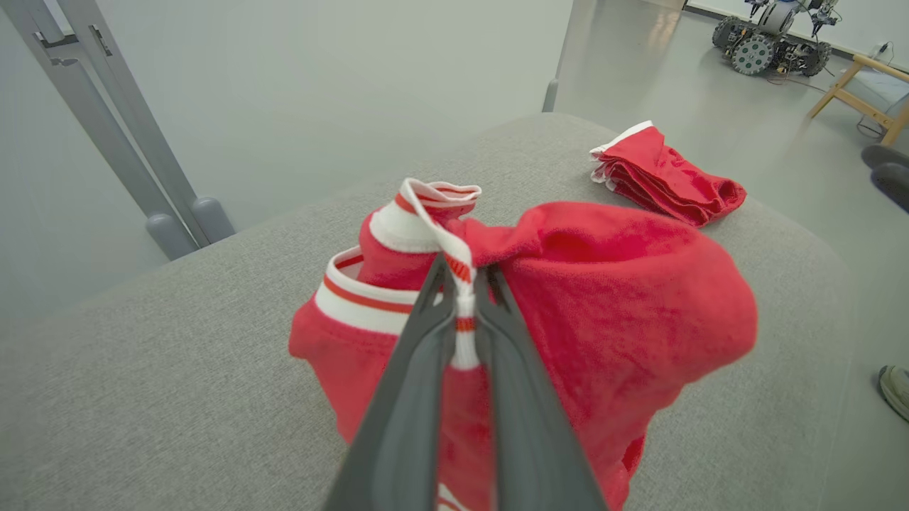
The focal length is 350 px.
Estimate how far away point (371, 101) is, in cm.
67.6
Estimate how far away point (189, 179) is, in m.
0.54
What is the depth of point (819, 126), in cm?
205.3
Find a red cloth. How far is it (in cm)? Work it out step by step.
Pixel: (645, 171)
Endpoints: (609, 142), (718, 218)
Size in pixels = √((718 - 609)² + (218 - 142)²) = 133 px
Real size ≈ 14.0 cm
Depth = focal length · real size / size in pixels = 350 · 14.0 / 133 = 36.8 cm
